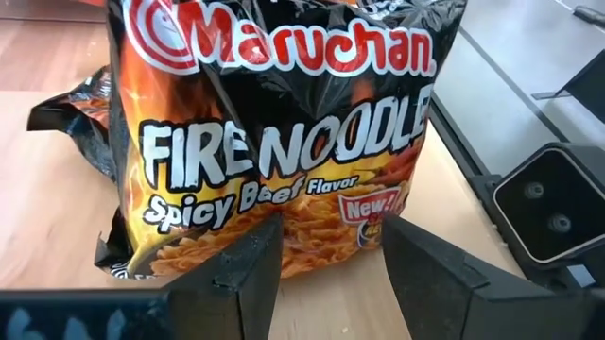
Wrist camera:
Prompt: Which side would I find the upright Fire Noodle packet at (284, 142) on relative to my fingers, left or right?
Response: Left.

